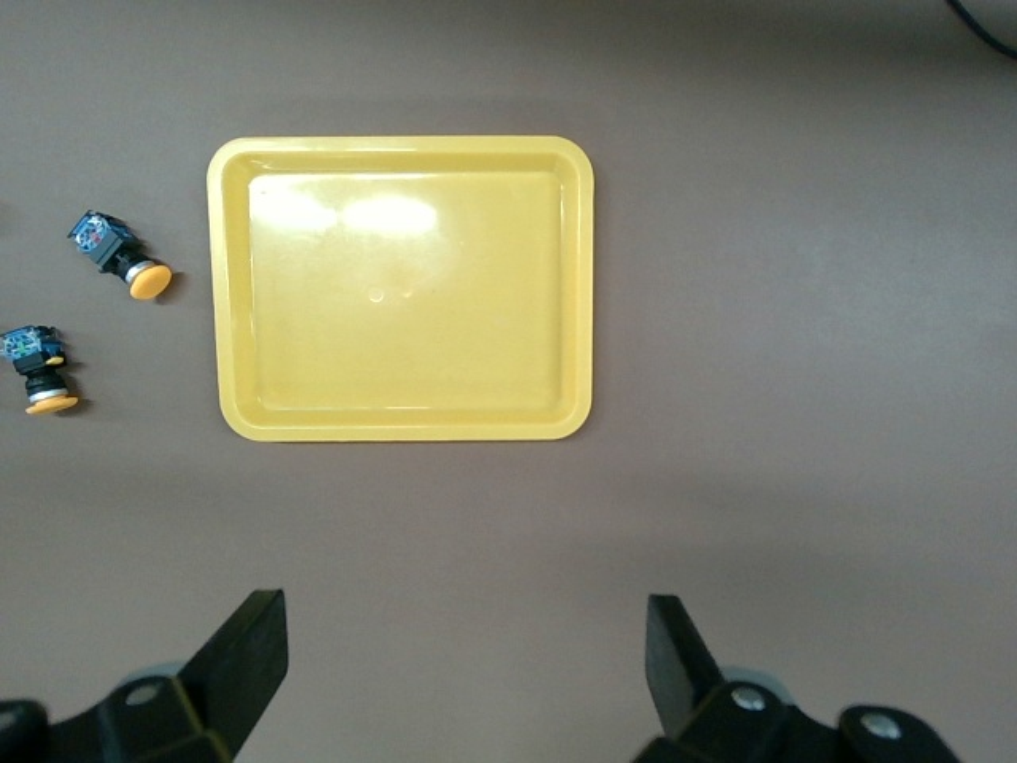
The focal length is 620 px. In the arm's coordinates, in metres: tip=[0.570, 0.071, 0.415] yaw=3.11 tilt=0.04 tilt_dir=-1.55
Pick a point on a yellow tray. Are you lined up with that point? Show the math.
Yellow tray: pixel (404, 278)
Where the gripper would land: (497, 412)
Gap right in the image ~ -0.083 m
Gap up in the image ~ 0.123 m
Image right, in the arm's axes = (cos(yaw), sin(yaw)) = (cos(3.11), sin(3.11)) = (-1.000, 0.032)
Image up, in the arm's axes = (-sin(yaw), cos(yaw)) = (-0.032, -1.000)
Move = gap right * image right + gap up * image up = -0.083 * (-1.000, 0.032) + 0.123 * (-0.032, -1.000) = (0.079, -0.126) m
Goal = tip + move = (0.570, 0.071) + (0.079, -0.126) = (0.649, -0.055) m
Length of the move = sqrt(0.079**2 + (-0.126)**2) = 0.149 m
Lined up (within 0.02 m)? 0.149 >= 0.02, so no
